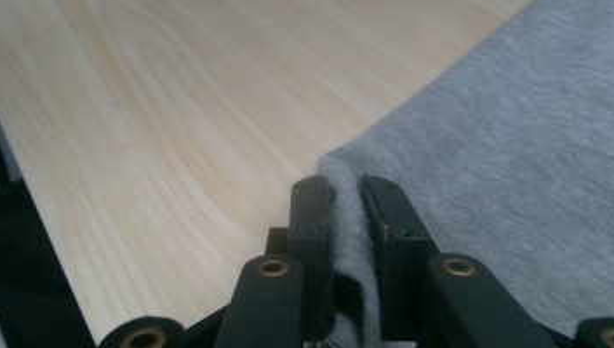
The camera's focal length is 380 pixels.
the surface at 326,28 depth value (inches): 6.6
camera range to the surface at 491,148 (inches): 4.4
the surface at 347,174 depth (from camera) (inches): 4.1
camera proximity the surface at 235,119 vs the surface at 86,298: surface at 86,298
